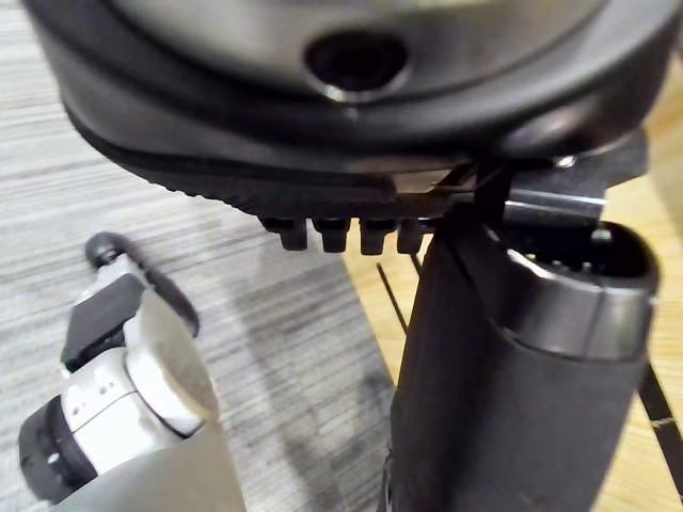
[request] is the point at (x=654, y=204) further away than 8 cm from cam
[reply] Yep
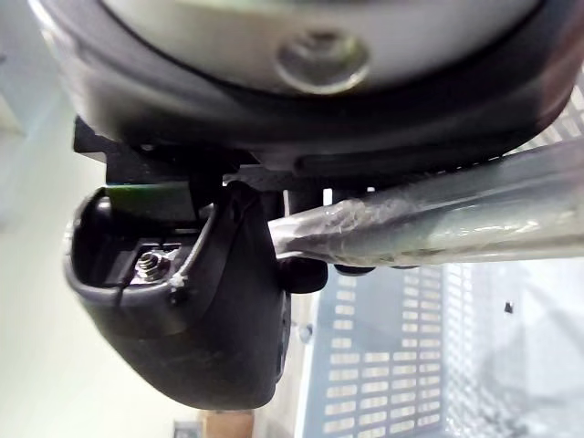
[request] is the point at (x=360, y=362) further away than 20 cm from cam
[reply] Yep
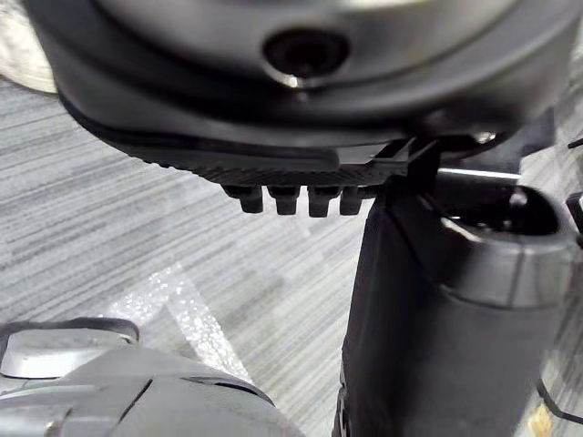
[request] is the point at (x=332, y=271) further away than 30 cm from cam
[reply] Yep
